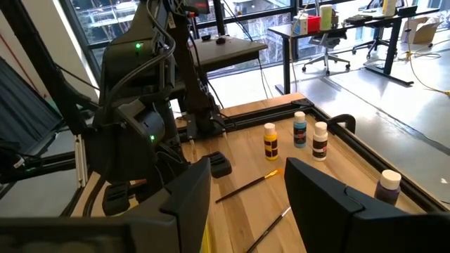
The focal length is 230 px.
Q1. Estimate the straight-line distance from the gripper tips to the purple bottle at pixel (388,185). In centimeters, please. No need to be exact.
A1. 38 cm

